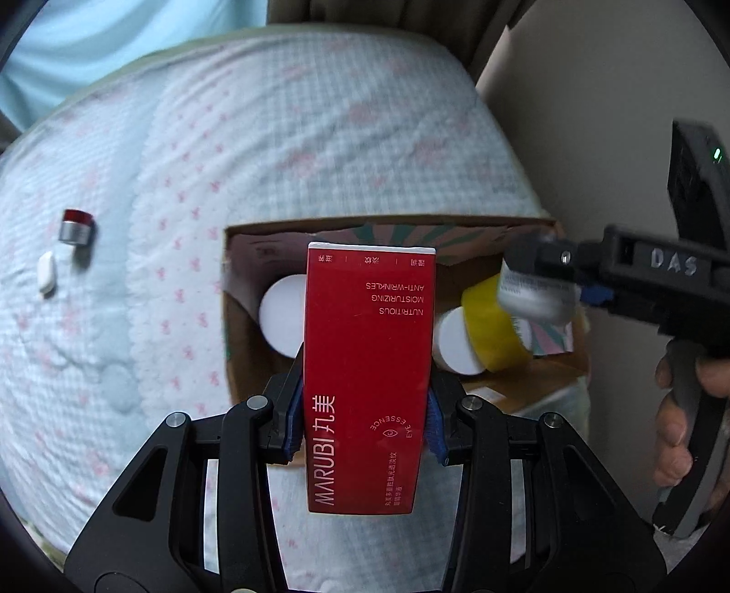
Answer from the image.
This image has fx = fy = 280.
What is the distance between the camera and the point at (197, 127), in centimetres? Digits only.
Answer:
30.0
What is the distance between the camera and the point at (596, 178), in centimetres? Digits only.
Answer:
38.0
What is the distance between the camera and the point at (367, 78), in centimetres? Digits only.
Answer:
37.0
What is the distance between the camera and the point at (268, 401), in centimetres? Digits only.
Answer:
7.6
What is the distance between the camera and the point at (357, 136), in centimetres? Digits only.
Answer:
33.5
